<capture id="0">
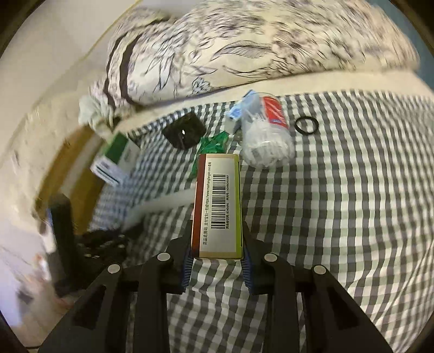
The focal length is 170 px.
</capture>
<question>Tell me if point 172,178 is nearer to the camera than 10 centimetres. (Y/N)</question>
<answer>N</answer>
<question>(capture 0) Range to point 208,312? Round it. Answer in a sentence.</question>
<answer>Seen from the camera, point 208,312 lies at a depth of 15 centimetres.</answer>
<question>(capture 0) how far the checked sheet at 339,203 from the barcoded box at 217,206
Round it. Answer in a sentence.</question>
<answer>A string stretched from the checked sheet at 339,203 to the barcoded box at 217,206 would measure 14 centimetres.</answer>
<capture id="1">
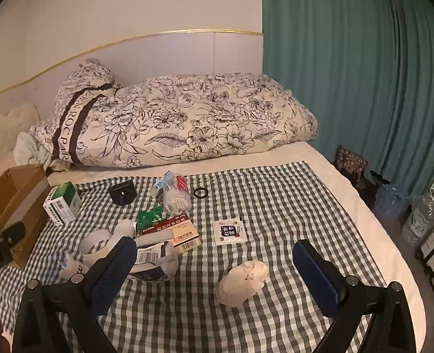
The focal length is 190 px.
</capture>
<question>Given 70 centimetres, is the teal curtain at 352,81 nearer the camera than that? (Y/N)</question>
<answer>N</answer>
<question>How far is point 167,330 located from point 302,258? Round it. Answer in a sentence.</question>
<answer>Measured in 3D, the distance from point 167,330 to point 302,258 is 25 centimetres.</answer>
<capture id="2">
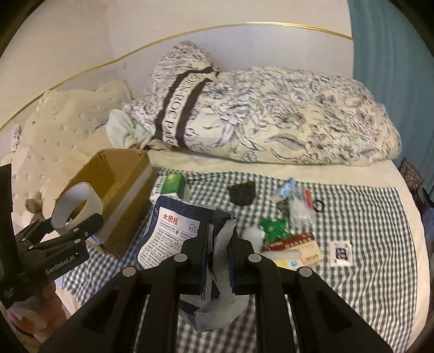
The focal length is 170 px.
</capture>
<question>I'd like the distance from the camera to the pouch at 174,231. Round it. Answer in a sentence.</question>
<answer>From the lens, the pouch at 174,231 is about 15 centimetres away.</answer>
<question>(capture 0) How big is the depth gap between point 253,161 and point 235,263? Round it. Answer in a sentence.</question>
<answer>The distance from the camera to point 253,161 exceeds that to point 235,263 by 4 centimetres.</answer>
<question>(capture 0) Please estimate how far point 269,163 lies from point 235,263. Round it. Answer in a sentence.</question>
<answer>The direct distance between point 269,163 and point 235,263 works out to 13 centimetres.</answer>
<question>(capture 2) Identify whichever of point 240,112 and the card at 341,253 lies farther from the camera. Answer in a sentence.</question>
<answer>Out of point 240,112 and the card at 341,253, the one further from the camera is point 240,112.</answer>
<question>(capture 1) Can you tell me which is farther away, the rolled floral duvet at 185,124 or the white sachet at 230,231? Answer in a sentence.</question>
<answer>Between the rolled floral duvet at 185,124 and the white sachet at 230,231, the object deeper in the scene is the rolled floral duvet.</answer>
